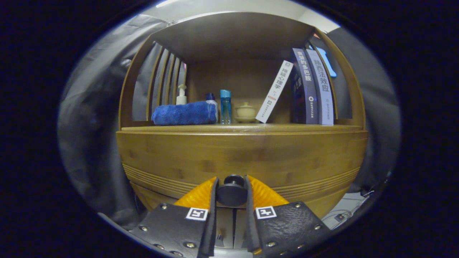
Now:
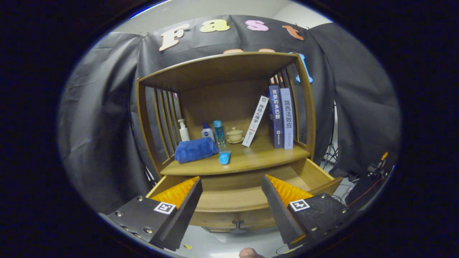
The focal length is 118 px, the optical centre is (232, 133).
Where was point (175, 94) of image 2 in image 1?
[184, 63]
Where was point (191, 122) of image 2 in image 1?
[194, 94]
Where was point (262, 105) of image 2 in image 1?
[285, 70]
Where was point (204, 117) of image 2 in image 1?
[212, 90]
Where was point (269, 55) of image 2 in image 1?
[288, 19]
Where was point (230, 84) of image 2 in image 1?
[248, 60]
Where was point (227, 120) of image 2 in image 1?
[239, 96]
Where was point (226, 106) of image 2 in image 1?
[240, 81]
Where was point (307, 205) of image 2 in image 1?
on the gripper
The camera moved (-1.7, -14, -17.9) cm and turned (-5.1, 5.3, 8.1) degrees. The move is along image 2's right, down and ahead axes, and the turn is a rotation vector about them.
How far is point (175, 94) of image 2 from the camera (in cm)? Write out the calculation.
In image 1: (184, 63)
Lens distortion: too large to triangulate
Depth by eye ≈ 58.1 cm
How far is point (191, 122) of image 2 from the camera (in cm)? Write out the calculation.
In image 1: (194, 94)
Lens distortion: too large to triangulate
Depth by eye ≈ 65.1 cm
